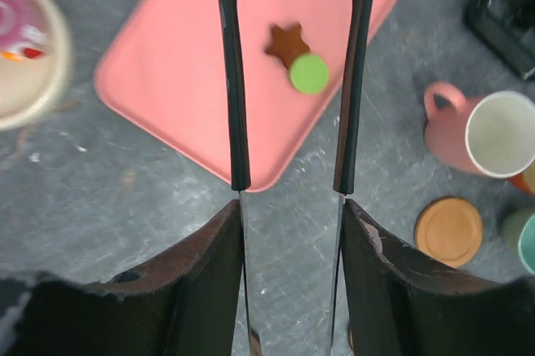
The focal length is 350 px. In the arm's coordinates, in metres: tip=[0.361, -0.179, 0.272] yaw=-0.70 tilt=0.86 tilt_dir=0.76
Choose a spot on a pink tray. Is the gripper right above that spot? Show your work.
Pink tray: at (160, 72)
Going straight down, the gripper lands at: (264, 172)
Offset right in the picture ≈ -0.112 m
Offset up in the picture ≈ 0.110 m
Picture right, in the arm's axes = (cos(yaw), sin(yaw)) = (cos(-0.70), sin(-0.70)) = (0.765, -0.644)
Picture up, in the arm's axes = (-sin(yaw), cos(yaw)) = (0.644, 0.765)
Move = offset right · picture right + offset up · picture up = -0.112 · (0.765, -0.644) + 0.110 · (0.644, 0.765) = (-0.015, 0.156) m
Goal = tip + move = (0.361, -0.179) + (-0.015, 0.156) = (0.346, -0.023) m
Length of the move = √((-0.015)² + 0.156²) = 0.157 m
Lined up (within 0.02 m)? 0.157 ≥ 0.02, so no
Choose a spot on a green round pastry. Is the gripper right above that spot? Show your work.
Green round pastry: at (309, 71)
Going straight down, the gripper lands at: (264, 172)
Offset right in the picture ≈ 0.049 m
Offset up in the picture ≈ 0.114 m
Picture right, in the arm's axes = (cos(yaw), sin(yaw)) = (cos(-0.70), sin(-0.70)) = (0.765, -0.644)
Picture up, in the arm's axes = (-sin(yaw), cos(yaw)) = (0.644, 0.765)
Move = offset right · picture right + offset up · picture up = 0.049 · (0.765, -0.644) + 0.114 · (0.644, 0.765) = (0.111, 0.056) m
Goal = tip + move = (0.361, -0.179) + (0.111, 0.056) = (0.472, -0.123) m
Length of the move = √(0.111² + 0.056²) = 0.124 m
Lined up (within 0.02 m)? 0.124 ≥ 0.02, so no
